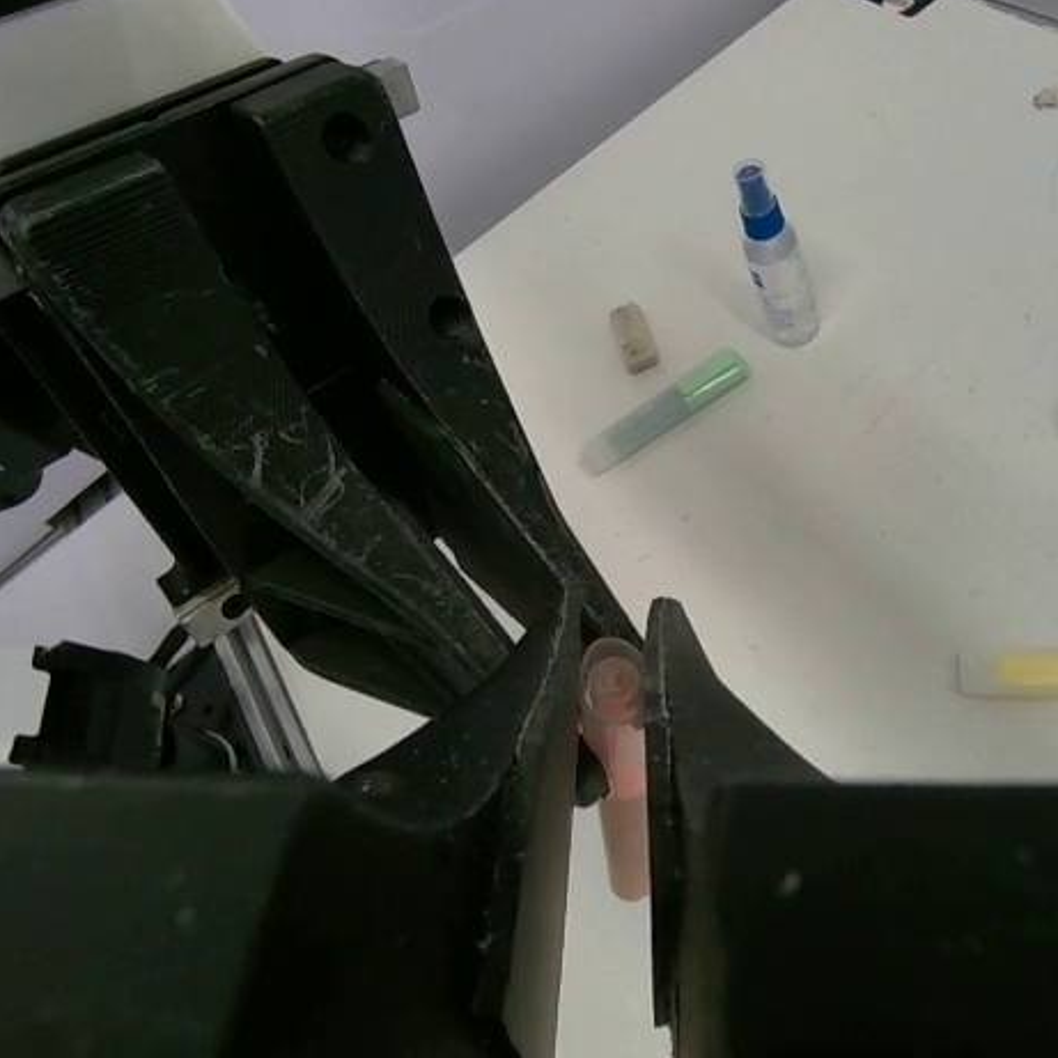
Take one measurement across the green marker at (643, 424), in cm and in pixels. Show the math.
True size ~ 12.3 cm
Edges: (583, 465), (743, 358)
Apparent size = sqrt((743 - 583)**2 + (465 - 358)**2) = 192 px
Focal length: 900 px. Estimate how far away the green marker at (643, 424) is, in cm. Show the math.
Distance = focal length * true size / apparent size = 900 * 12.3 / 192 = 57.7 cm
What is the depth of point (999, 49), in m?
0.65
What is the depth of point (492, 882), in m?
0.07
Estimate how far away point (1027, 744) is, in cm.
42.0
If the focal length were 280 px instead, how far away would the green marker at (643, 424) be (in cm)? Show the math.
Distance = focal length * true size / apparent size = 280 * 12.3 / 192 = 17.9 cm
